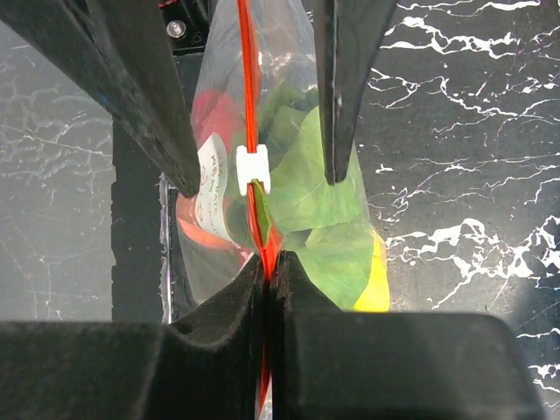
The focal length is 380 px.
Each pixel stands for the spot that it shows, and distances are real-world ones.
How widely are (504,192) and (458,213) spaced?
4.8 centimetres

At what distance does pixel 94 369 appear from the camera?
3.1 centimetres

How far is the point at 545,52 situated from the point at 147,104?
42.0cm

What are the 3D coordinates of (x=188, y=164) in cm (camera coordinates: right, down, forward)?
(-3.0, -1.5, 12.6)

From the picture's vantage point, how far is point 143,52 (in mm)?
101

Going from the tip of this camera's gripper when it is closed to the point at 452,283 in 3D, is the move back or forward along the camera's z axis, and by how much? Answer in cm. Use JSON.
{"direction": "forward", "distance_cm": 18.5}

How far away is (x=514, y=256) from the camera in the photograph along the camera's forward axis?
1.094 ft

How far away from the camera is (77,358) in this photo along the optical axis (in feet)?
0.104

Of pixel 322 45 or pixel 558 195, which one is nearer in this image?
pixel 322 45

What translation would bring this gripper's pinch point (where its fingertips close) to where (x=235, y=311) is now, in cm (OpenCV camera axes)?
(-0.7, 0.4, -6.5)

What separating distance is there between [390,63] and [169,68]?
31.2 centimetres

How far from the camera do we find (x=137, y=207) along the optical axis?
1.213 feet

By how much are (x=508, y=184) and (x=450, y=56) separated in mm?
139

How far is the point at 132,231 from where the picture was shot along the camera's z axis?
36.6 cm

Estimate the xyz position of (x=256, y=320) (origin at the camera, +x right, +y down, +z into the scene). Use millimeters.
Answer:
(-6, 31, 105)

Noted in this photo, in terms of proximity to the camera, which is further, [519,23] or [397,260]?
[519,23]

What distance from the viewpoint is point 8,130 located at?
1.311ft

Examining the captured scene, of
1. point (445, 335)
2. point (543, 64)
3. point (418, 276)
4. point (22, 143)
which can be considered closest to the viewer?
point (445, 335)

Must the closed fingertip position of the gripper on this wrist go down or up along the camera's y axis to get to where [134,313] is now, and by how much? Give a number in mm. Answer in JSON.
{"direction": "down", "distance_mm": 77}

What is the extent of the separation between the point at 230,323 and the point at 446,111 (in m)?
0.354

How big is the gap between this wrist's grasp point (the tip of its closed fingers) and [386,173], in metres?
0.238

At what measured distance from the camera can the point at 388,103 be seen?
0.369m

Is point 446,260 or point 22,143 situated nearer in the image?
point 446,260

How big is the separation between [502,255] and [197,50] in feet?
1.175

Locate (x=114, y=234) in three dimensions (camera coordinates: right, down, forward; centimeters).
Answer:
(-15.8, 2.3, 36.7)

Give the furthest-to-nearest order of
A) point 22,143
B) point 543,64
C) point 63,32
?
point 22,143 → point 543,64 → point 63,32

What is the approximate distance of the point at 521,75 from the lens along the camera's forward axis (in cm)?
36.3
